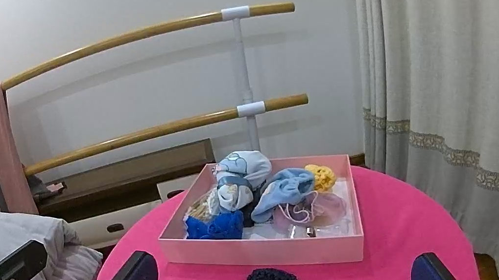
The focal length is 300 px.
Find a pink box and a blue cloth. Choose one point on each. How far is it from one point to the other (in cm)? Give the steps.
Pink box: at (178, 249), depth ≈ 41.4 cm
Blue cloth: at (290, 185), depth ≈ 45.6 cm
Offset across the image ≈ 18.8 cm
Depth offset = 45.6 - 41.4 = 4.2 cm
Straight-line distance = sqrt(offset across the image^2 + depth offset^2) = sqrt(18.8^2 + 4.2^2) = 19.3 cm
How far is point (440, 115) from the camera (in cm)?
127.0
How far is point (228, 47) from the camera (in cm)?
160.8
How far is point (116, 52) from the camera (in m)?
1.417
